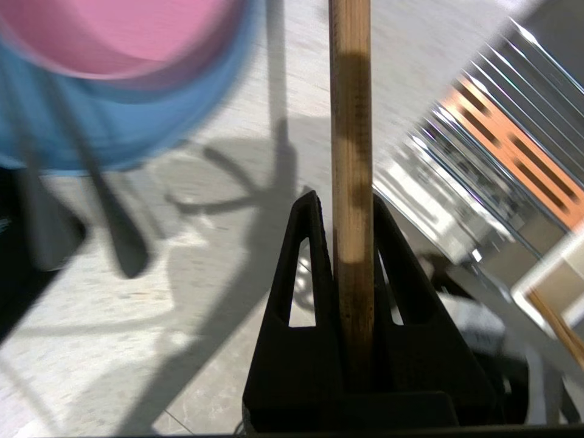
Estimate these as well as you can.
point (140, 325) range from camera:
0.250m
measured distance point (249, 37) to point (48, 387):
0.252m
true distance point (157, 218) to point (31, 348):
0.122m
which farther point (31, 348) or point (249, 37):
point (31, 348)
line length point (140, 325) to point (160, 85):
0.144m
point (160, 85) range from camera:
0.223m
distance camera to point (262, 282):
0.239m
